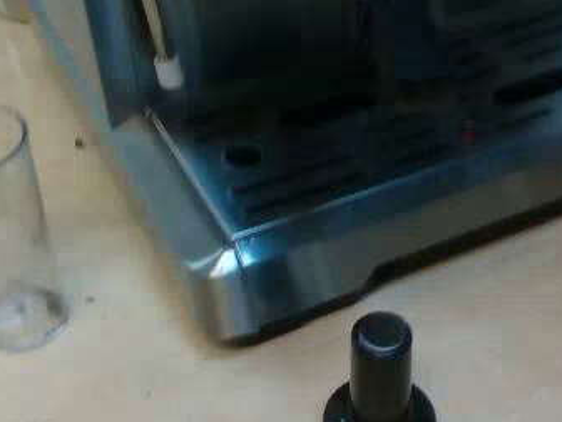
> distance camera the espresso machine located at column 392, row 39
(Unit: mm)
The espresso machine located at column 392, row 39 sits about 327 mm away.
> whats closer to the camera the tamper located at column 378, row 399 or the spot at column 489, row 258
The tamper located at column 378, row 399, I think.
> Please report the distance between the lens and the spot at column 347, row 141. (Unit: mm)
About 509 mm from the camera.
